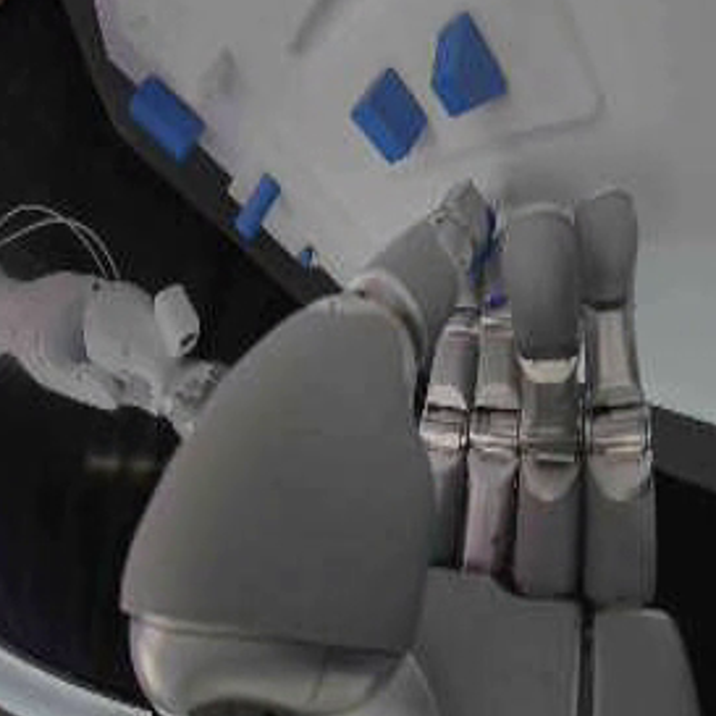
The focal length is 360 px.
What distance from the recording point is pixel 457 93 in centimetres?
7.5

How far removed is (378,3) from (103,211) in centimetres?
85.1

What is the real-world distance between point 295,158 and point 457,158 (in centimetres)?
11.2

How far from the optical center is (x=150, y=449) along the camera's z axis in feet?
3.461

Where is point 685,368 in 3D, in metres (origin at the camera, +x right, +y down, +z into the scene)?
(0.155, 0.004, 0.125)

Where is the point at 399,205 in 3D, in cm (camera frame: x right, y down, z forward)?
(2.1, -6.4, 18.2)

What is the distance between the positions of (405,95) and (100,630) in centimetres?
162.9

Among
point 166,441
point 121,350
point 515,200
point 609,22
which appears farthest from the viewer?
point 166,441

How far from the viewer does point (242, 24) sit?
12.6cm

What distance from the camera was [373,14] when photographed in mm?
89

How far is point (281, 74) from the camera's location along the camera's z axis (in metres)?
0.143

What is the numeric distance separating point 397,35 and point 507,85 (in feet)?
0.117

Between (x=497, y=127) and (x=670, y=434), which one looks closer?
(x=497, y=127)

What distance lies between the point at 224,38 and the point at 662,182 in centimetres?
18.5

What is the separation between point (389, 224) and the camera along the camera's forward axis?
20.5 cm

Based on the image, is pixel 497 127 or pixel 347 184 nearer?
pixel 497 127

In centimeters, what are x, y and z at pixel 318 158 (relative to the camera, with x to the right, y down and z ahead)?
(-2.3, -8.9, 18.8)

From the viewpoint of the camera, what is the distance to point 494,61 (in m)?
0.077

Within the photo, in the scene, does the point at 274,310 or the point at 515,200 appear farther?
the point at 274,310

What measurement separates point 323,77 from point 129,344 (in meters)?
0.286

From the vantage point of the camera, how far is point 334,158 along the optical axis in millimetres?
177

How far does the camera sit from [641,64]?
2.21 inches

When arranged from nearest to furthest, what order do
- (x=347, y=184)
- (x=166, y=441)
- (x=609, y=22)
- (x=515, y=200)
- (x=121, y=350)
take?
1. (x=609, y=22)
2. (x=515, y=200)
3. (x=347, y=184)
4. (x=121, y=350)
5. (x=166, y=441)
